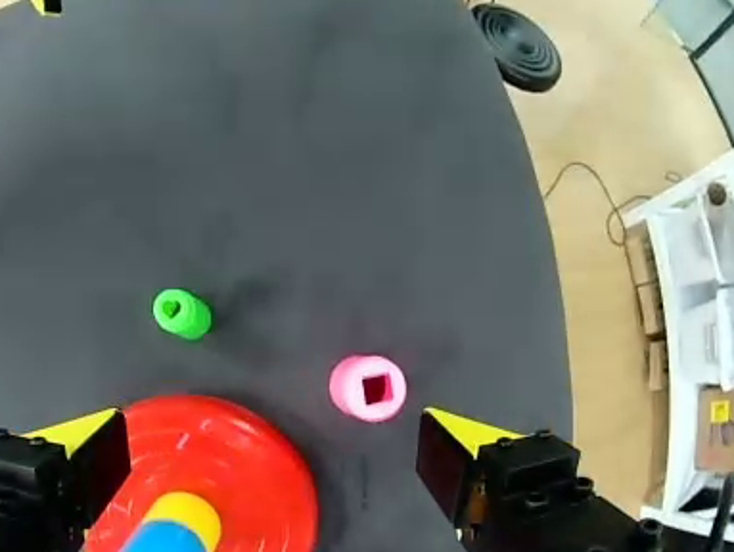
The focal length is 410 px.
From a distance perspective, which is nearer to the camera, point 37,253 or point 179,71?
point 37,253

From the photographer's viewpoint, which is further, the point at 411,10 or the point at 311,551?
the point at 411,10

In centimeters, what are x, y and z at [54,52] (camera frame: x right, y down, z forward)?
(-30.6, -23.7, 27.6)

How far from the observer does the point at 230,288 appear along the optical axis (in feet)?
0.88

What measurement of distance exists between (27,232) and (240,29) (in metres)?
0.27

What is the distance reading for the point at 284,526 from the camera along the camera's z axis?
21.8cm

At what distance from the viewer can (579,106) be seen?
139.9 centimetres

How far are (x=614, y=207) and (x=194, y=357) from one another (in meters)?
1.53

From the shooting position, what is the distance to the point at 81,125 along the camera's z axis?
26.8cm

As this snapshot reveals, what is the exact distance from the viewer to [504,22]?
93.1 centimetres

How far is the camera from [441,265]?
0.30m

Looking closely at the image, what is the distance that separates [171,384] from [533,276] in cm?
28.8

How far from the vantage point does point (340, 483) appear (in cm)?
25.3

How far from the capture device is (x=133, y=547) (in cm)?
13.2

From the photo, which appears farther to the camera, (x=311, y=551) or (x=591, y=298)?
(x=591, y=298)

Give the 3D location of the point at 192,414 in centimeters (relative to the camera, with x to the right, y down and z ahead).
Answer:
(-10.5, 8.8, 22.4)

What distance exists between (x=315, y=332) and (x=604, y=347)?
1.25m

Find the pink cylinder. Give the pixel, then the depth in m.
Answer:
[368, 388], 0.231 m
